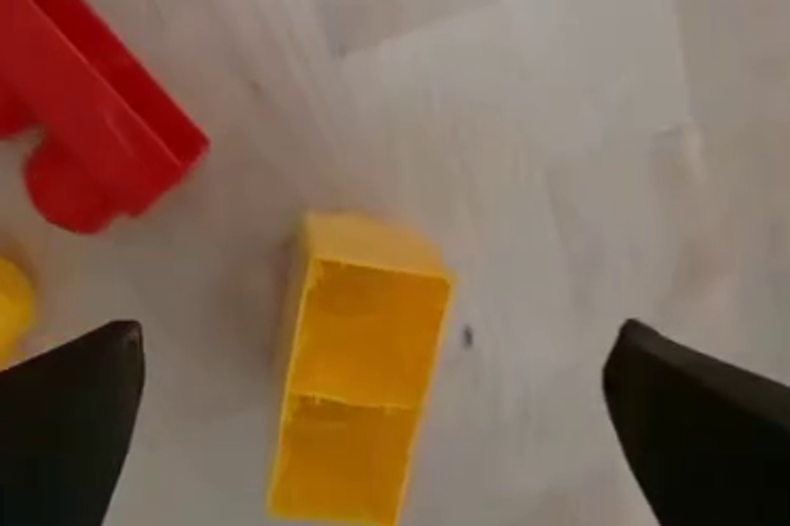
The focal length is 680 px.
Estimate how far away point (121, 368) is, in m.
0.097
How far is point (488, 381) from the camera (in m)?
0.213
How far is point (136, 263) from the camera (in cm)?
19.6
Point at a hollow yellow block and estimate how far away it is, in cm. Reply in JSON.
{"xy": [355, 366], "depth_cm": 15.9}
